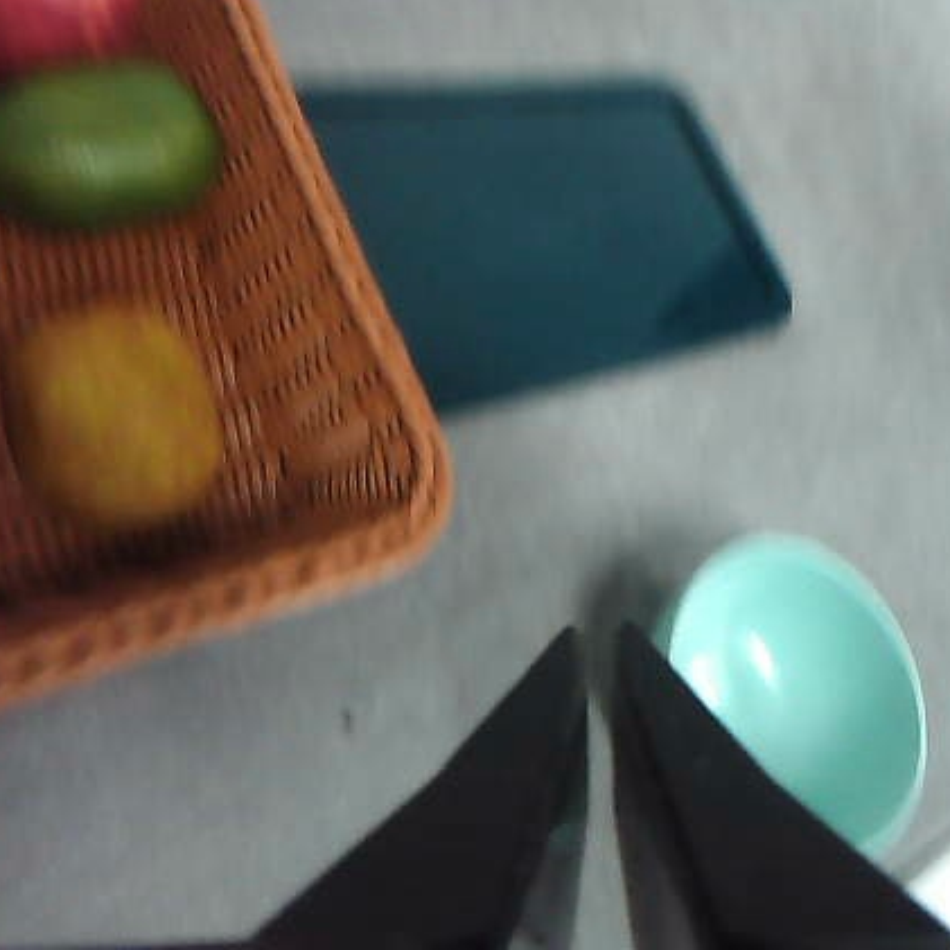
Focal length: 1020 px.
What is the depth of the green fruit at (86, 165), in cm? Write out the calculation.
Physical size ≈ 5.1 cm
Edge pixels: (70, 68), (97, 228)
Apparent size = √((97 − 70)² + (228 − 68)²) = 162 px
Depth = focal length × physical size ÷ apparent size = 1020 × 5.1 ÷ 162 = 32.1 cm
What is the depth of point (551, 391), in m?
0.45
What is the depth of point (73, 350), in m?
0.30
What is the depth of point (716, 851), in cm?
7.6
